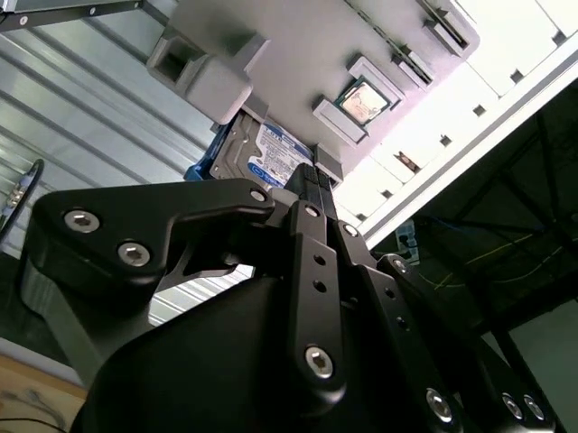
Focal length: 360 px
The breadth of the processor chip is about 3.4 cm.
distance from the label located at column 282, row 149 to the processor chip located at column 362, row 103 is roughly 8.7 cm
